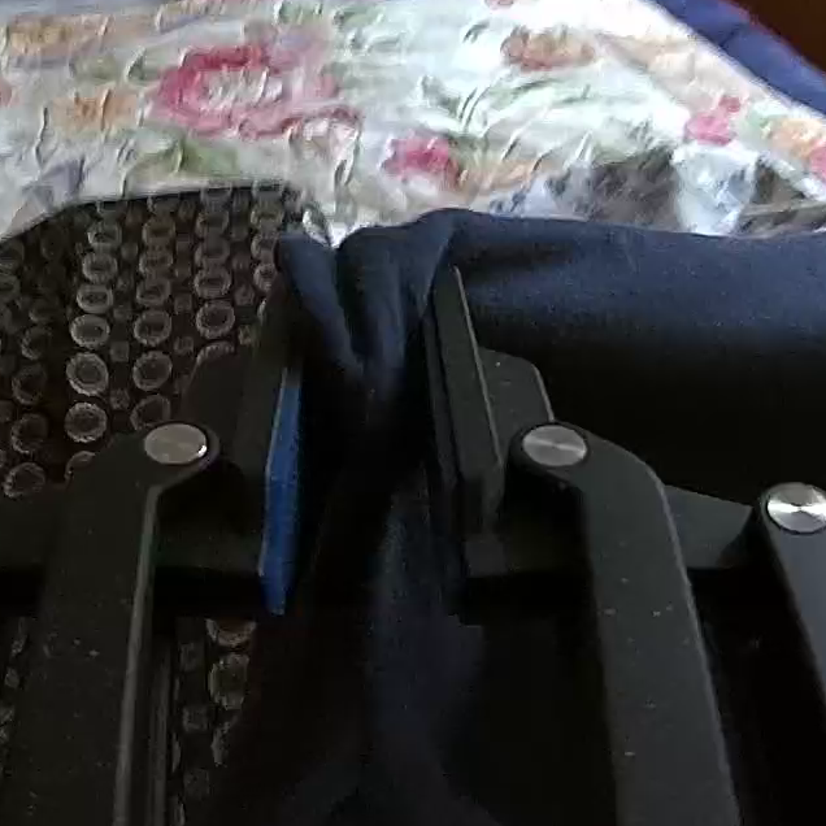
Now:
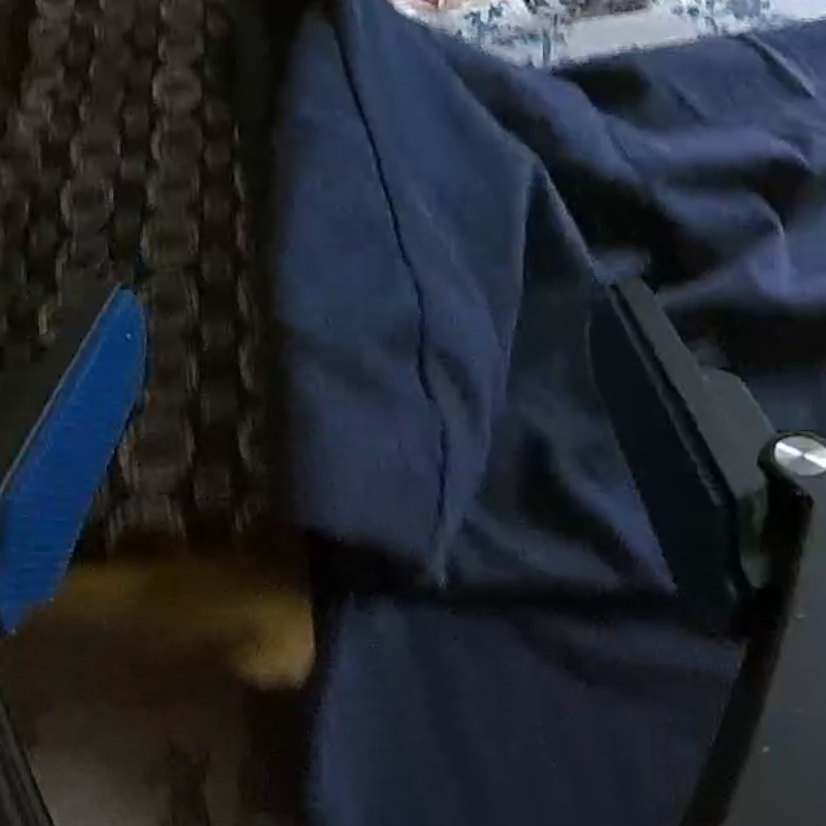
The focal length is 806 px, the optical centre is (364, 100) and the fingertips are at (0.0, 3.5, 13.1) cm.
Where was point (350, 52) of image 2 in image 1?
[417, 446]
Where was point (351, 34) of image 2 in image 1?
[411, 426]
